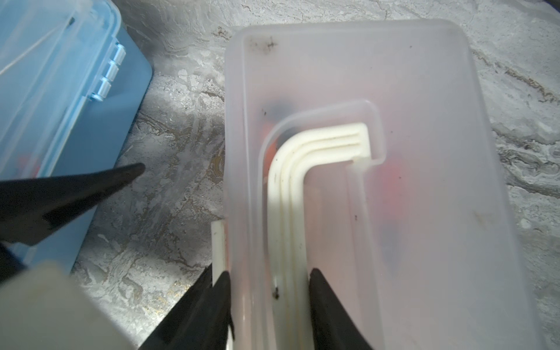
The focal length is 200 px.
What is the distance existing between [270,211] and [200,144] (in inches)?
6.37

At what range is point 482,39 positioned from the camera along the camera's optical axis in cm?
25.4

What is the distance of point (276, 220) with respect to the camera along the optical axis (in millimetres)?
92

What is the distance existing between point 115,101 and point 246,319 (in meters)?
0.223

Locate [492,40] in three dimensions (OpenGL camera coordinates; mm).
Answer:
(286, 158, -254)

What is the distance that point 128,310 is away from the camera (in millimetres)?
192

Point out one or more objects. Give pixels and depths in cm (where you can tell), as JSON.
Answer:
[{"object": "lid", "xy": [424, 151]}, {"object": "white handle", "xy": [303, 157], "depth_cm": 9.9}]

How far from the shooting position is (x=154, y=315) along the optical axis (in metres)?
0.192

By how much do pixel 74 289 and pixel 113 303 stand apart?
42 mm

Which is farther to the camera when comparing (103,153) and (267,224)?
(103,153)

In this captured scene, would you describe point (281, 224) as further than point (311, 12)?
No

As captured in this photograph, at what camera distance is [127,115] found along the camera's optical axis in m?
0.218

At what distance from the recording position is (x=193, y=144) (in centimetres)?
22.3

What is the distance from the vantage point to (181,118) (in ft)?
0.751

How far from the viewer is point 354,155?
101 millimetres

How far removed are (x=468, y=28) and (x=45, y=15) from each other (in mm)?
455

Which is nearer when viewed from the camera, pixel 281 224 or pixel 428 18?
pixel 281 224

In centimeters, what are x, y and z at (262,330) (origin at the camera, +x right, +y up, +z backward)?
(-0.4, -6.6, -8.8)
